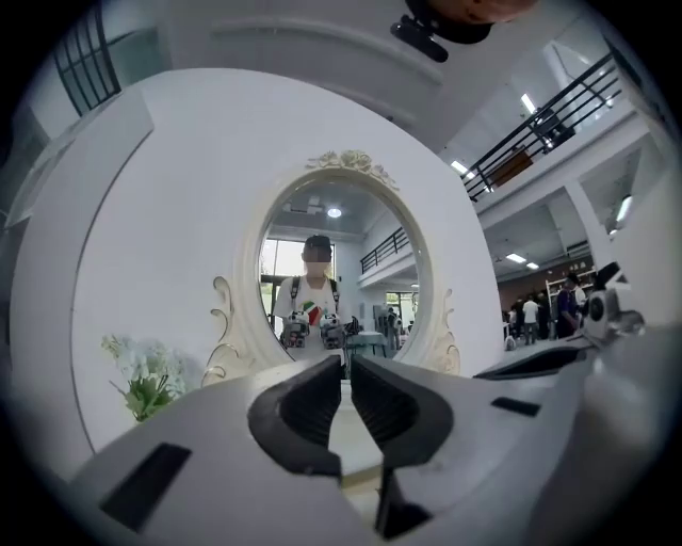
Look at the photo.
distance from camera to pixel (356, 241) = 18.2 inches
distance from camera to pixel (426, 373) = 2.6 inches
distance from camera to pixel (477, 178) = 86.7 inches
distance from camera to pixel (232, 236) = 11.9 inches
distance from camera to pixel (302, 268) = 14.9 inches
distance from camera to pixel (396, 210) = 20.0 inches
